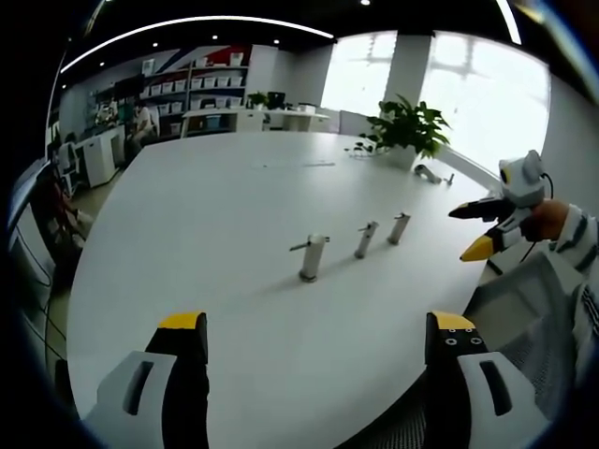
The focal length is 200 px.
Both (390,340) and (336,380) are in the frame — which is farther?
(390,340)

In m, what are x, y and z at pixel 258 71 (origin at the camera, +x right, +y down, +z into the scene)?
(-1.441, -4.187, 3.917)

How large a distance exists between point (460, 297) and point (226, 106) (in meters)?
5.60

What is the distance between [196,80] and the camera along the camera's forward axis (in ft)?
10.47

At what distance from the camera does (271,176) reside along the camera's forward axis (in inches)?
19.51

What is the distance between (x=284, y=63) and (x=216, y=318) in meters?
6.23

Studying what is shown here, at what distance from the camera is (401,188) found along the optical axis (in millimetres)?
608

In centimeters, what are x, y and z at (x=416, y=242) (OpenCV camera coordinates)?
(20.9, 3.0, 36.1)

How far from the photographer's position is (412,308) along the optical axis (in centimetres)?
23.2

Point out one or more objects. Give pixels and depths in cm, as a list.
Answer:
- green plant (407, 126): 75.5 cm

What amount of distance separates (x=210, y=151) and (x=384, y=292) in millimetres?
714

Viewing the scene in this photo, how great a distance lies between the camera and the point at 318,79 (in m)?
3.72

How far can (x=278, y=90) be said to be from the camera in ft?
14.94

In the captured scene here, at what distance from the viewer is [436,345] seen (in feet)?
0.22

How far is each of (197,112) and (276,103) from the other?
1.56 meters

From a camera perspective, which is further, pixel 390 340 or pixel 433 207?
pixel 433 207

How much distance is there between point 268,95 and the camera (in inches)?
120.53

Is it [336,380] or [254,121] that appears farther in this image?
[254,121]
